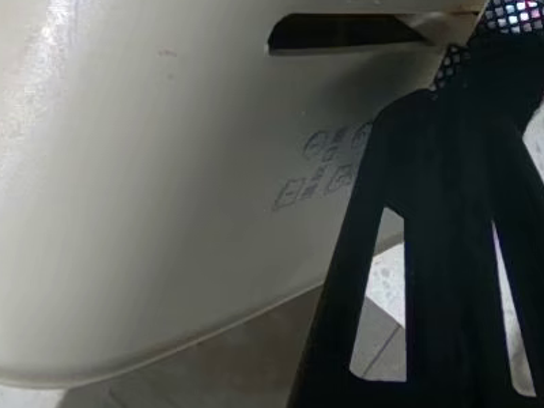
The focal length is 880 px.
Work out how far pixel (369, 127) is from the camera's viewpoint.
~4.8 inches
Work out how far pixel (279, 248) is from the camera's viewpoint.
~5.1 inches
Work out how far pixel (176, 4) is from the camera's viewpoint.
~3.4 inches
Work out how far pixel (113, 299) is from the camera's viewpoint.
~4.2 inches
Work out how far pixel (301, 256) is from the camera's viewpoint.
~5.4 inches
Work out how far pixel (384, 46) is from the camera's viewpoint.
~4.4 inches
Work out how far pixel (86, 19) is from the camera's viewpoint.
~3.4 inches
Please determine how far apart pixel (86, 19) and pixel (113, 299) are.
~1.4 inches
